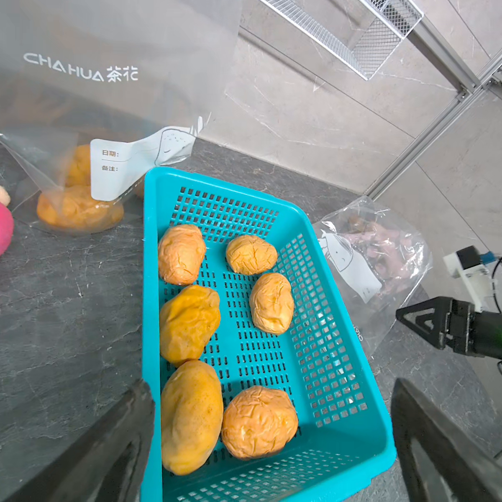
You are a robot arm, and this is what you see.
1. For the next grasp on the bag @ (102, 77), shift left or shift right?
left
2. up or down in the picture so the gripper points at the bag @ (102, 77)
up
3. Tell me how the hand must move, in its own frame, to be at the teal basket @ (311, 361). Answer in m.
right by 0.054, then down by 0.231, then forward by 0.216
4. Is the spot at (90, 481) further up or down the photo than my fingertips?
down
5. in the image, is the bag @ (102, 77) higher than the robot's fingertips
yes
